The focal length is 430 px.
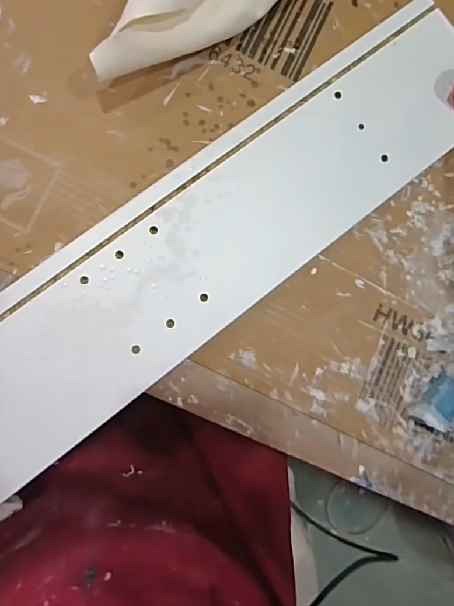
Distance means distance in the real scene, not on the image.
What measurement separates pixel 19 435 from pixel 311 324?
0.772 feet

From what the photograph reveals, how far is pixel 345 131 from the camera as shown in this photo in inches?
13.91

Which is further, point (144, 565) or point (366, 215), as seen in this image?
point (366, 215)

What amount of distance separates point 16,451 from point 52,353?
7.1 cm

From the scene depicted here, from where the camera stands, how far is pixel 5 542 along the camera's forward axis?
352 mm

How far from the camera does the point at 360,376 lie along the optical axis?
37.3 centimetres

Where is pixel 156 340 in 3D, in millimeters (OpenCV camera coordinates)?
(-55, 26, 322)

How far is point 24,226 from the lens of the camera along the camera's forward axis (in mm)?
306

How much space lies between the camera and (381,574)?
1346 millimetres

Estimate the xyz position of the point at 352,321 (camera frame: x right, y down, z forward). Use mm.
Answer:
(98, 12, 370)

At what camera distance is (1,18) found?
296 millimetres

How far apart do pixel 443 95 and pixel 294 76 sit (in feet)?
0.415

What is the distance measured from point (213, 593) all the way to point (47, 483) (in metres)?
0.170

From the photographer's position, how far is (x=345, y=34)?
1.186 ft

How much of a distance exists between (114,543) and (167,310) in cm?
17.9

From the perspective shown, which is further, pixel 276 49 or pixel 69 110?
pixel 276 49

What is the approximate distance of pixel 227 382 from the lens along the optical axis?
352 mm

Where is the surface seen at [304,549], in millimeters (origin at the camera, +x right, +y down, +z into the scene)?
(86, 287, 566)

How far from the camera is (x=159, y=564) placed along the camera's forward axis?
33.4cm

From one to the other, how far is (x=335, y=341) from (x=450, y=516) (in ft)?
0.568
